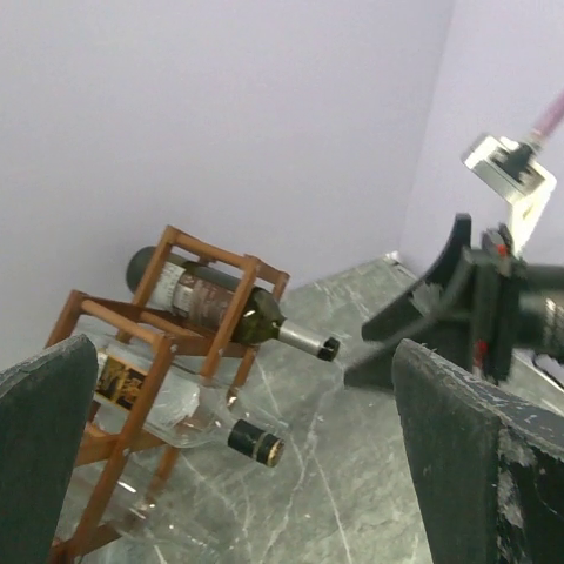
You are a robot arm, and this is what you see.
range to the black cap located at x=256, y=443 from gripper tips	35.4 cm
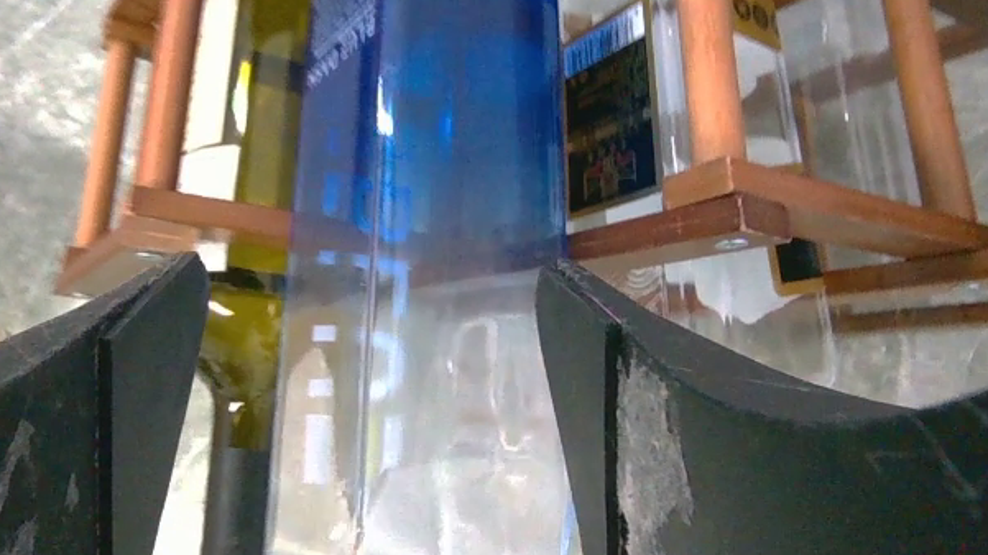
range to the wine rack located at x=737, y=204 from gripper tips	8.4 cm
